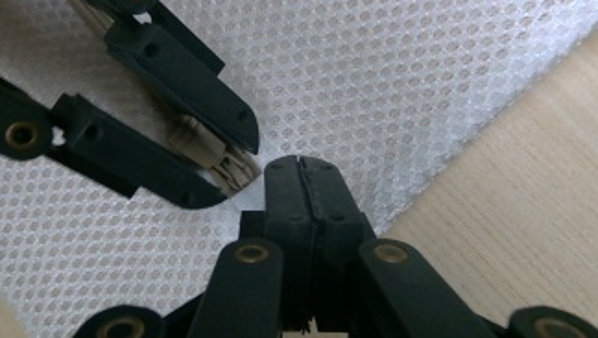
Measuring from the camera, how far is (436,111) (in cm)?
11.8

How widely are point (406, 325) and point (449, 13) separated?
0.321ft

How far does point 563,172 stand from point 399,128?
46 millimetres

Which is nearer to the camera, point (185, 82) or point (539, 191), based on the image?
point (185, 82)

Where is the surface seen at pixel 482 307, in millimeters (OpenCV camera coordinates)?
(50, 38, 115)

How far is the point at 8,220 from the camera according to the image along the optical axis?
11.7 centimetres

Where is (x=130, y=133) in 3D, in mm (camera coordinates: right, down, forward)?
(-35, -7, 81)

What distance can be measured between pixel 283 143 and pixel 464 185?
0.172ft

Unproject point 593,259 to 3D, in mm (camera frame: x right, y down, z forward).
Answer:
(79, 24, 116)

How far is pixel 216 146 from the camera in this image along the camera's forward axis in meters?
0.110

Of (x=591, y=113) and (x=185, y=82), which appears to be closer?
(x=185, y=82)

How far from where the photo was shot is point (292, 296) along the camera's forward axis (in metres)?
0.074

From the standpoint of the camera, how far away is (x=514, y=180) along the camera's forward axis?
0.384 ft

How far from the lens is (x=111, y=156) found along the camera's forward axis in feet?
0.263

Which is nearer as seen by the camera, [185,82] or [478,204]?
[185,82]

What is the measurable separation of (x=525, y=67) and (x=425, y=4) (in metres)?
0.033

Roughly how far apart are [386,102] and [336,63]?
1.8 cm

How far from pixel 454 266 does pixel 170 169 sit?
8.2 cm

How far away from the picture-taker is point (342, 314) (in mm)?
75

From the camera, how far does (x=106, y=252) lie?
0.385 feet

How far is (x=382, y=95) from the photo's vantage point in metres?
0.119
